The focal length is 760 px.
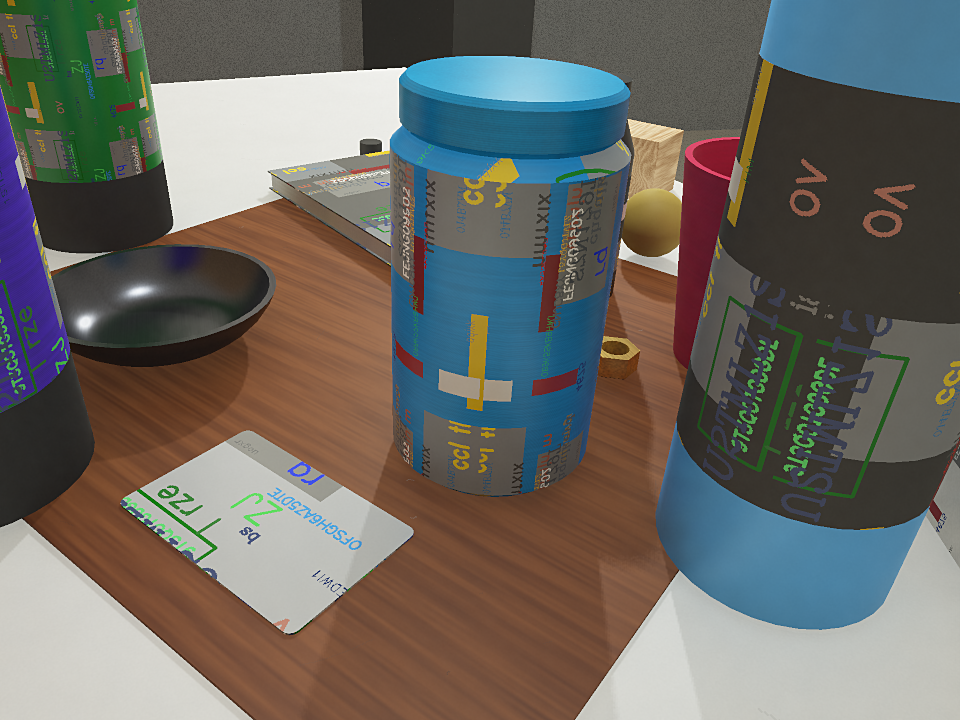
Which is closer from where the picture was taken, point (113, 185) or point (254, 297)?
point (254, 297)

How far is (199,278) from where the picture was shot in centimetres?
37.6

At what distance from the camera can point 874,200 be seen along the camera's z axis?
0.16 meters

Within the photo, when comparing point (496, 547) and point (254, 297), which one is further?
point (254, 297)

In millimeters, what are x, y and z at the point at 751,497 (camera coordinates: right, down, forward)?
(75, 38, 210)

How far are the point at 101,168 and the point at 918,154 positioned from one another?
38.5 cm

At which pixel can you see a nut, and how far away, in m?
(618, 358), 0.333 m

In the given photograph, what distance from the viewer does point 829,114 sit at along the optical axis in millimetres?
162

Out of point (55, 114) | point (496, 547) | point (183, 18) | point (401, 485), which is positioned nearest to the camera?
point (496, 547)

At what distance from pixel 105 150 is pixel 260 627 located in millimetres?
293

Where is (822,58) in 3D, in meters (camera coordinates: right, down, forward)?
(0.072, -0.063, 0.161)

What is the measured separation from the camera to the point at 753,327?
0.19 meters

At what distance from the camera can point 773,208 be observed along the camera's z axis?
18.0 centimetres

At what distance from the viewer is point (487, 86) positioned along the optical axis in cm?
21.0

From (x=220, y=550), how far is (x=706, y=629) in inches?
5.90

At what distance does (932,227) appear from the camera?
0.526 ft

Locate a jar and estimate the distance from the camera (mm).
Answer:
(502,265), 215 mm

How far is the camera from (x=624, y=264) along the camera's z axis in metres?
0.45

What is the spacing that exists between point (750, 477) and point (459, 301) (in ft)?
0.31
